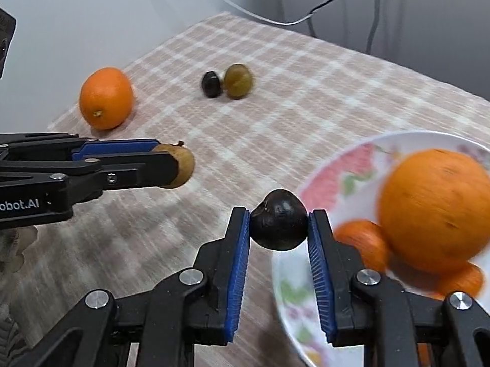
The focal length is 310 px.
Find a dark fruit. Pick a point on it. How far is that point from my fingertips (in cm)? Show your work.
Where the fingertips would meet: at (277, 225), depth ~ 12.9 cm
Dark fruit: at (277, 218), depth ~ 11.7 cm
Ahead = object depth - fingertip depth = 11.7 - 12.9 = -1.2 cm
Right of the fingertips ~ 0.0 cm
Down from the fingertips ~ -0.6 cm
Straight-line distance = sqrt(ahead**2 + right**2 + down**2) = sqrt((-1.2)**2 + 0.0**2 + (-0.6)**2) = 1.3 cm
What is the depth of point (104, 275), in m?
0.193
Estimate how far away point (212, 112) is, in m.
0.311
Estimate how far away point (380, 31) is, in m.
0.485
